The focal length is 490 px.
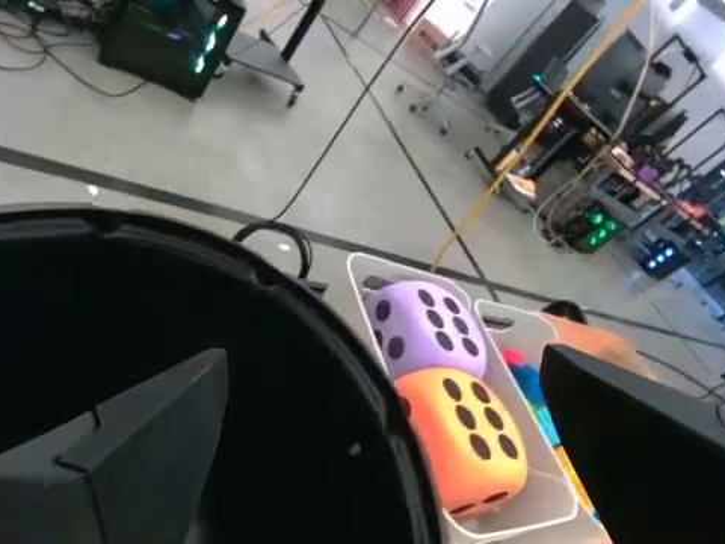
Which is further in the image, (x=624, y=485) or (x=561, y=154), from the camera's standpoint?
(x=561, y=154)

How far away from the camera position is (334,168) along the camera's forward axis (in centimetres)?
269.4

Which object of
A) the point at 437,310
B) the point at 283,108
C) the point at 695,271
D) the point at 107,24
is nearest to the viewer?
the point at 437,310

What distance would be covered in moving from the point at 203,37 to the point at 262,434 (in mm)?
2299

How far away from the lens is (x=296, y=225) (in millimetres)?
2083

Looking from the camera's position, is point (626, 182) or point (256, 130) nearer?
point (256, 130)

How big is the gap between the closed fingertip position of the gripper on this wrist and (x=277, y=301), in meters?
0.088

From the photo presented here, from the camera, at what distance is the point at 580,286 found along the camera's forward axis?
158.68 inches

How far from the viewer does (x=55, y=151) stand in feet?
4.907

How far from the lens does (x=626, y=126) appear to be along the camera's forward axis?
440.3cm

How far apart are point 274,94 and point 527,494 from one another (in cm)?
287.6

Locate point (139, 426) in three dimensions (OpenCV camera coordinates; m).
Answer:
(-0.032, 0.022, 0.068)

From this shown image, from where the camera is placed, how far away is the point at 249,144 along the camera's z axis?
7.570 ft

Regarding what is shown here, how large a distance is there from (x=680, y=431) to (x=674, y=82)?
5.809 m

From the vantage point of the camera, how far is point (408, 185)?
3.220 m

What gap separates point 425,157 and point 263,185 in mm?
1909

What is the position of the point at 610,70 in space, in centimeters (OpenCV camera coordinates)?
(204.5, -166.5, 413.8)

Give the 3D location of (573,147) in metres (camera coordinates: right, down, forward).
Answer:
(1.942, -1.153, 4.629)

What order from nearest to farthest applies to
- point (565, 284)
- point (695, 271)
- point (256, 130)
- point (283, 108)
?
point (256, 130), point (283, 108), point (565, 284), point (695, 271)

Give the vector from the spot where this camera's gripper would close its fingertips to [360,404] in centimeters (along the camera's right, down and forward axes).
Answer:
(-0.6, 3.1, 7.9)

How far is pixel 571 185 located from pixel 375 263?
15.274 ft

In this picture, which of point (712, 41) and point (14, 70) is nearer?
point (14, 70)

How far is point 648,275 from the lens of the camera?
5505 mm

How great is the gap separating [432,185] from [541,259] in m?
1.134

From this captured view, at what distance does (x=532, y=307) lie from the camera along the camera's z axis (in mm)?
3111

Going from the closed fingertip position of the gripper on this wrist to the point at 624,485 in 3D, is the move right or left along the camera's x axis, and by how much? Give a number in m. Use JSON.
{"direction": "right", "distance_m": 0.039}

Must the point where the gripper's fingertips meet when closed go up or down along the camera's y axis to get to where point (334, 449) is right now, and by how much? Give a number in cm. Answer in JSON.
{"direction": "down", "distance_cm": 5.0}
